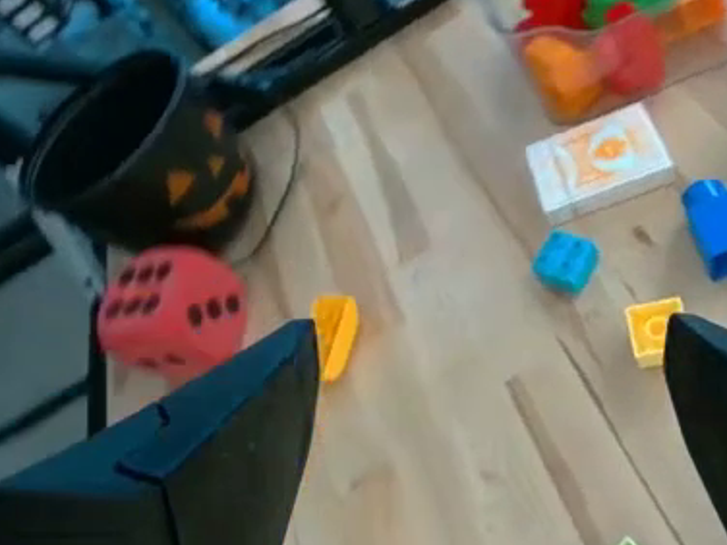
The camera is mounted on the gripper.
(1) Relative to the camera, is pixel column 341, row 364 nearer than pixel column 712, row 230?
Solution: No
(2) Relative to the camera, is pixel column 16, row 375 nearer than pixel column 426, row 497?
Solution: No
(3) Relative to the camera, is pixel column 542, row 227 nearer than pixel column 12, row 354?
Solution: Yes
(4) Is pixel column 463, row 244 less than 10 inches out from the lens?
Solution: No
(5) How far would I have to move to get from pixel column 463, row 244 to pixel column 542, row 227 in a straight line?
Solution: Approximately 2.4 inches
